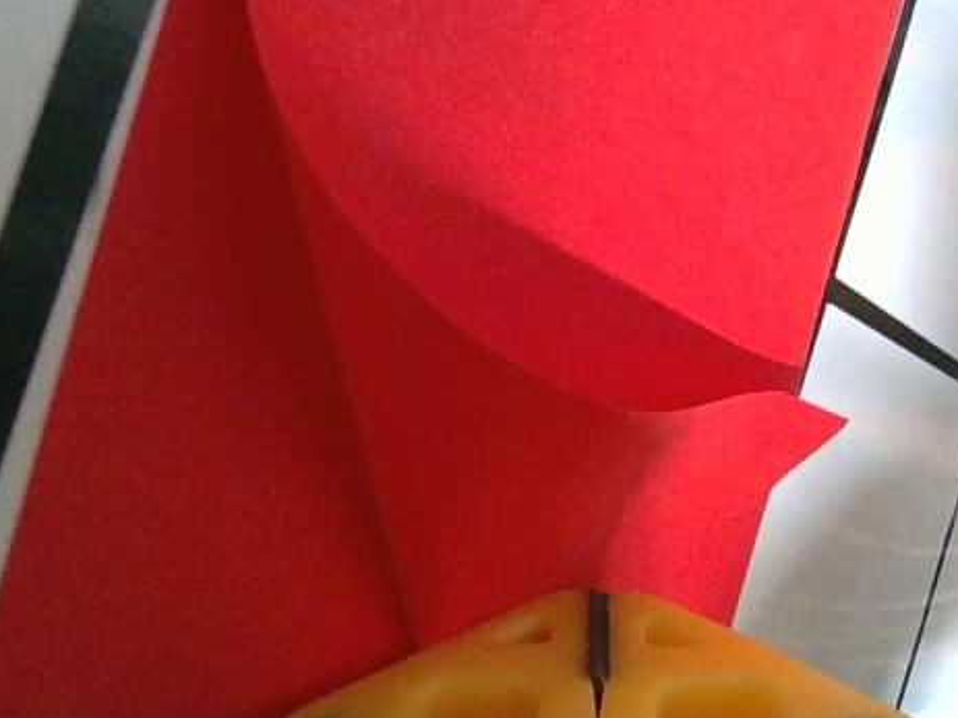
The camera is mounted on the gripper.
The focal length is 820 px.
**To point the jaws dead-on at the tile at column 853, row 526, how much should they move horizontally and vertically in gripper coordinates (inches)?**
1.9 inches to the right and 1.1 inches down

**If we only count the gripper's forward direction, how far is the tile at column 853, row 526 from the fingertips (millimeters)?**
52 millimeters

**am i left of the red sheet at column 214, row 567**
no

